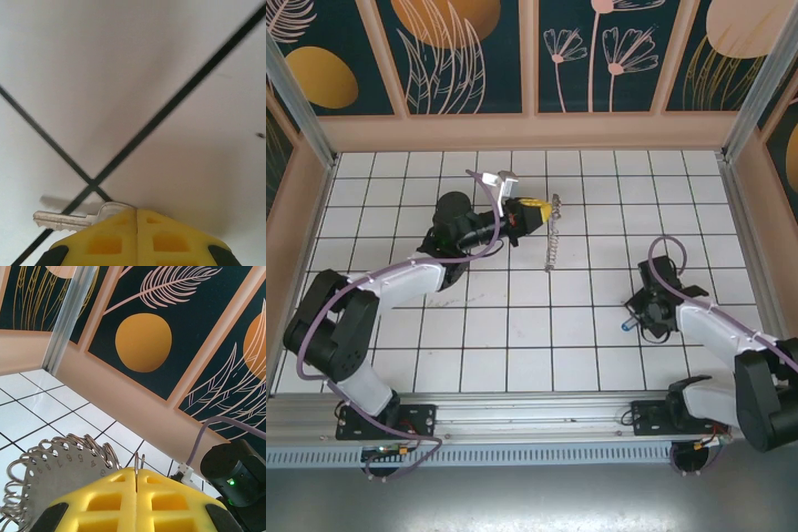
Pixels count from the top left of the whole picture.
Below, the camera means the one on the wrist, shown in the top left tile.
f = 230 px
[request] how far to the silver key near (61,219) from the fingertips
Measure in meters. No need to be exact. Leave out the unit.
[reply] 0.04
